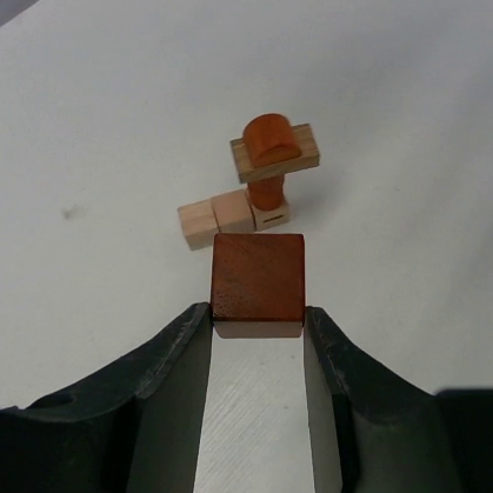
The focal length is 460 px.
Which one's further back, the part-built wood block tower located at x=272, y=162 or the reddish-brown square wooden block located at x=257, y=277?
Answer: part-built wood block tower
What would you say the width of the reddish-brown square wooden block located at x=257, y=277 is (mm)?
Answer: 28
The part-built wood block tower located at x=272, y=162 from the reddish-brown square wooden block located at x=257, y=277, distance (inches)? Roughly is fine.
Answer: 7
